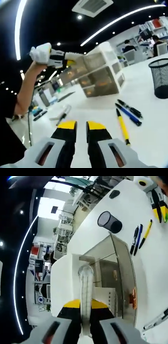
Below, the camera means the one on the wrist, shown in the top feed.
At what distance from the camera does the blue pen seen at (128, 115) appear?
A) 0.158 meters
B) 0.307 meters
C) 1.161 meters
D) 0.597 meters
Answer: A)
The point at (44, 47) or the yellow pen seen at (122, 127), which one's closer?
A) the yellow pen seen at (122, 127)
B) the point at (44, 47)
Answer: A)
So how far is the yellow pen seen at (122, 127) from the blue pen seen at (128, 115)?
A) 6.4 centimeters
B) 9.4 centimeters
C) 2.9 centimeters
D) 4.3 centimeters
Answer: D)
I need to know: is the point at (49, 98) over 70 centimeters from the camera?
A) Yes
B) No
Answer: A)
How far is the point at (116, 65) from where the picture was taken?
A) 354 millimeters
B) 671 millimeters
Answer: A)
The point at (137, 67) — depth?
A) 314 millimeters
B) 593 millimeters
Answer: B)
